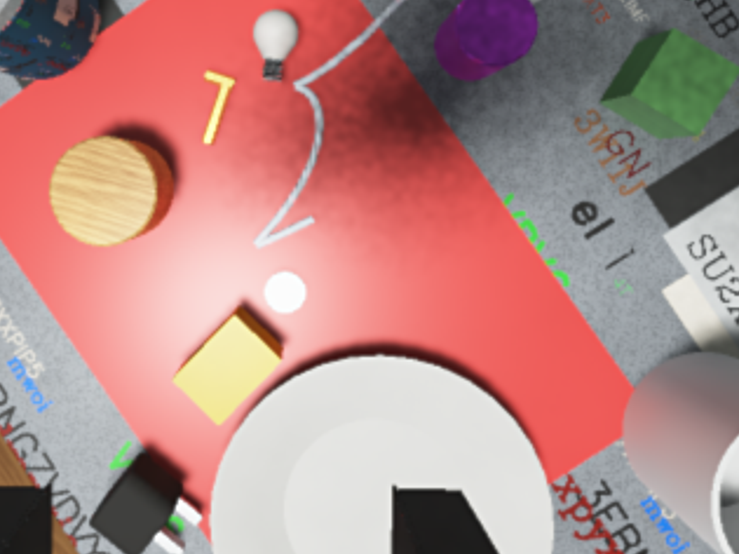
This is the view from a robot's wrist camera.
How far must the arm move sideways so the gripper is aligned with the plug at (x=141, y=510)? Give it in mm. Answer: It's 62 millimeters to the left.
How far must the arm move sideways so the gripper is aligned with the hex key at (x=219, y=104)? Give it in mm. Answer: It's 22 millimeters to the left.
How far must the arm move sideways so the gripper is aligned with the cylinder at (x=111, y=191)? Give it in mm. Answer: It's 76 millimeters to the left.
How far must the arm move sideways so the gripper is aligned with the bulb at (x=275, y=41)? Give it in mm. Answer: It's 10 millimeters to the right.
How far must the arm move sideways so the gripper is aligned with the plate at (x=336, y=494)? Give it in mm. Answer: It's 46 millimeters to the right.
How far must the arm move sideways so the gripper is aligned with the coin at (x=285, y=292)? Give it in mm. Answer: It's 16 millimeters to the right.
